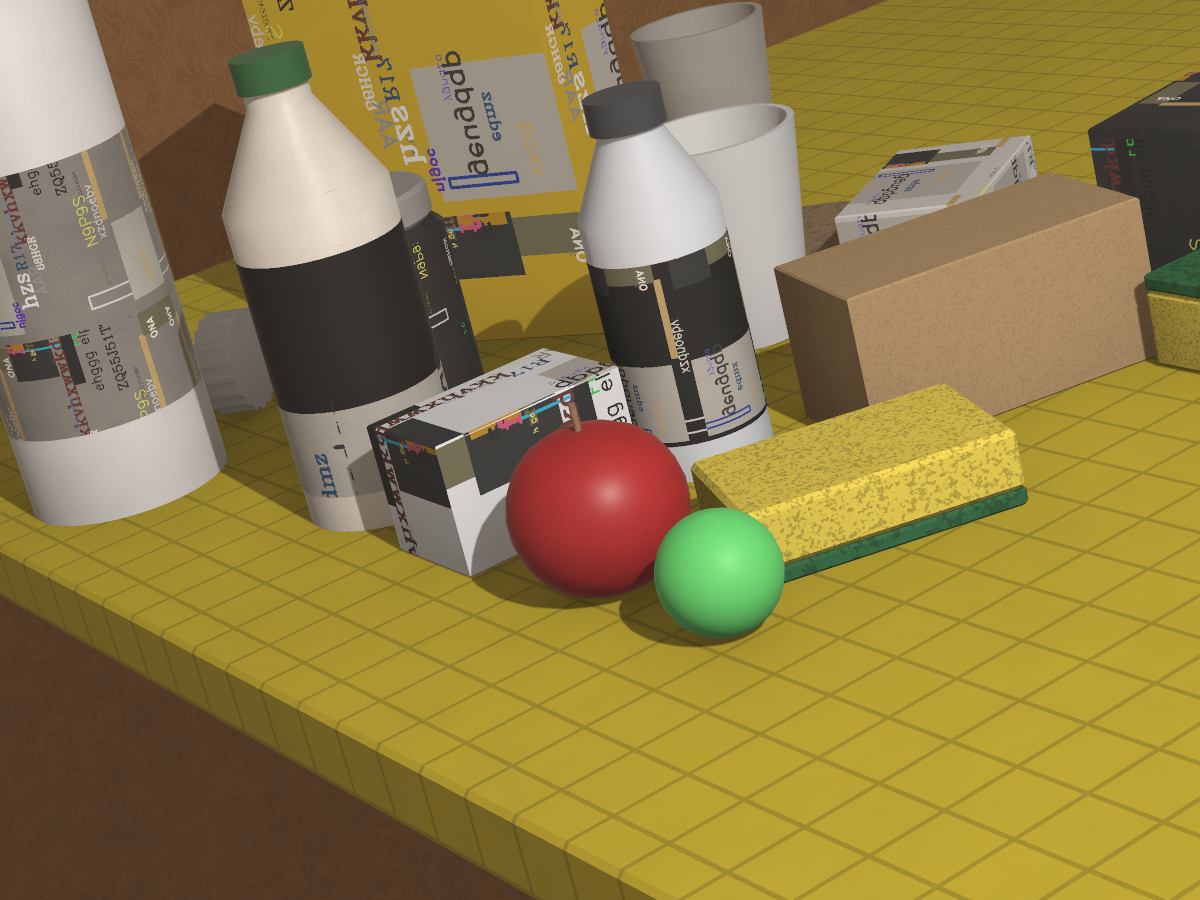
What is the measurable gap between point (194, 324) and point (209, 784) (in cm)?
34.6

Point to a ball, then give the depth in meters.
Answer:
(719, 573), 0.815 meters

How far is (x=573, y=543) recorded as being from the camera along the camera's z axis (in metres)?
0.86

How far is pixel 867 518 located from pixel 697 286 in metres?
0.13

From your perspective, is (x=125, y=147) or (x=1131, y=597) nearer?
(x=1131, y=597)

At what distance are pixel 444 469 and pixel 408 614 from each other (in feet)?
0.18

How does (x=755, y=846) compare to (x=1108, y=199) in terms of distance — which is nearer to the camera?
(x=755, y=846)

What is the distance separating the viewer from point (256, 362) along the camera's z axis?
1191 millimetres

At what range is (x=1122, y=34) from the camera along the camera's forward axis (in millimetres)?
1475

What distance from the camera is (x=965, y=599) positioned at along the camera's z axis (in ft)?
2.71

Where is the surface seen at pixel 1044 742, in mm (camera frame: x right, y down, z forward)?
(126, 83, 726)

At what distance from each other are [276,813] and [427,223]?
0.62 meters

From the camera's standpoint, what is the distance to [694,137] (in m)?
1.14

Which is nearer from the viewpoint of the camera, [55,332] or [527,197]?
[55,332]

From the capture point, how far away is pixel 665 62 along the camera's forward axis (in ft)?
4.18

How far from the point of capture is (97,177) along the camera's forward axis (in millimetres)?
1059

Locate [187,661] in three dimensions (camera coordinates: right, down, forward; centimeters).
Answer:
(-15.3, 7.8, 94.9)

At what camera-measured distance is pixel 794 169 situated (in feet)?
3.59
